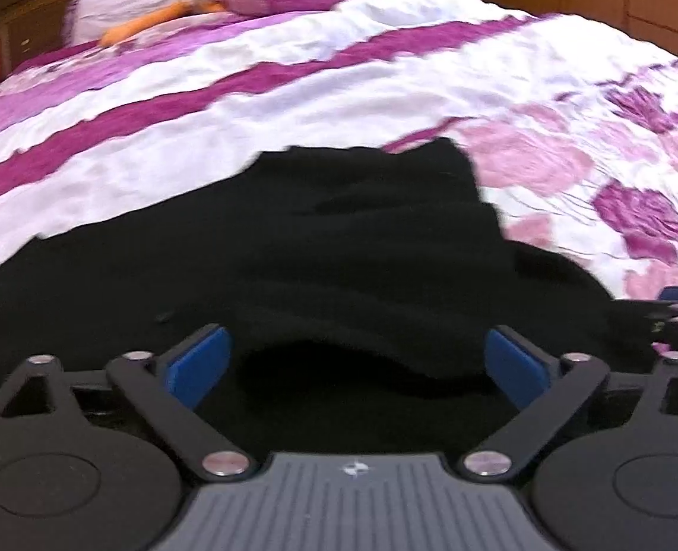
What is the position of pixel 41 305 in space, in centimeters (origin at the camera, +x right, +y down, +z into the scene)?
(-21.7, 2.8, 27.2)

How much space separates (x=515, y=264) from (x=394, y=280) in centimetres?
6.9

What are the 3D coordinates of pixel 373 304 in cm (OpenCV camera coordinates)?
(1.6, 1.4, 21.5)

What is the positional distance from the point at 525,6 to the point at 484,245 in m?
2.02

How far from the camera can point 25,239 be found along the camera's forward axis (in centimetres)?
34.9

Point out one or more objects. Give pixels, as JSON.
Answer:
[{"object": "black garment", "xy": [263, 259]}]

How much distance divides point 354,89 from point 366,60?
106mm

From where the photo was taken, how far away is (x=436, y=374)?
0.621ft

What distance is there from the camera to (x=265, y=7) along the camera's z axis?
0.95 meters

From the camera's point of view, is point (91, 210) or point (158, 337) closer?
point (158, 337)

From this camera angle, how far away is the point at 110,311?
26.0 cm

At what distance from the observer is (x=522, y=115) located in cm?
38.6

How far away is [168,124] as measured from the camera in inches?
18.03

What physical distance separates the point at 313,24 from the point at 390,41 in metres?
0.17

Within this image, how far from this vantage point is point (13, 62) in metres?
1.39

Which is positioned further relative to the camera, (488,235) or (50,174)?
(50,174)

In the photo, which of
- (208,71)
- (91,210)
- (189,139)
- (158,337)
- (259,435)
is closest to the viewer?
(259,435)

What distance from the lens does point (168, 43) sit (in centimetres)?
94.7
